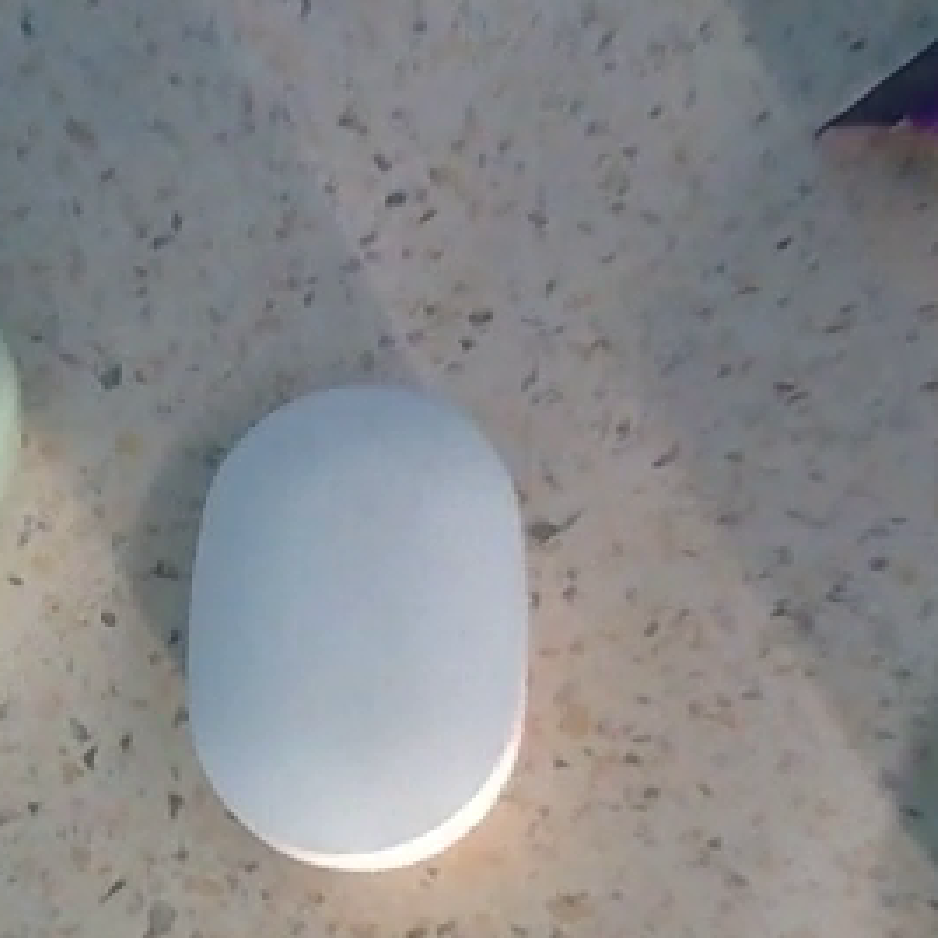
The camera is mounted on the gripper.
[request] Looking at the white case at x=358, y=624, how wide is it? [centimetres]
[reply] 4.0 centimetres
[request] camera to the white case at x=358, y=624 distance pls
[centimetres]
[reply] 16.0 centimetres
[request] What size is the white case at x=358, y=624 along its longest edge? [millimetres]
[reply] 59 millimetres
